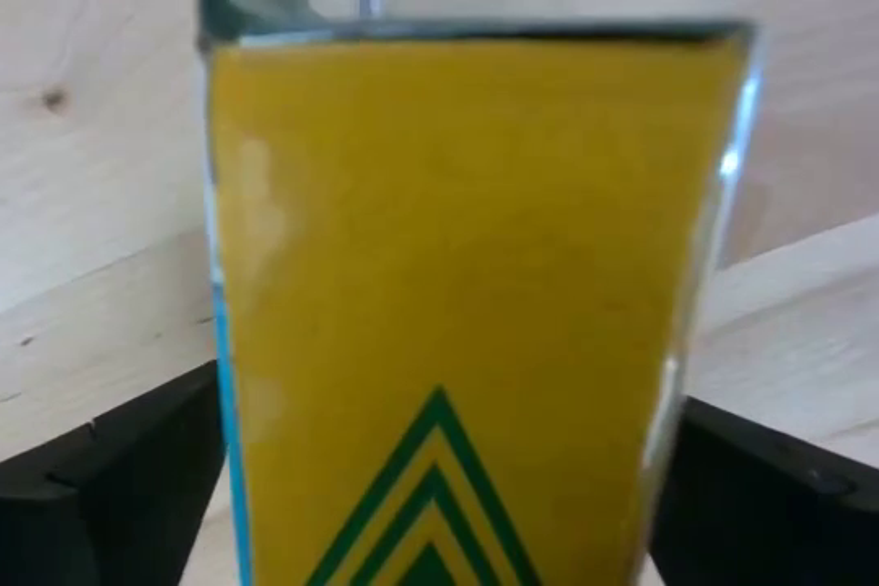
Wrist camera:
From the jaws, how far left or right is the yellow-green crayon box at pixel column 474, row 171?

3 mm to the right

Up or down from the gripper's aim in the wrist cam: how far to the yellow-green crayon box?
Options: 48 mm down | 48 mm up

48 mm up

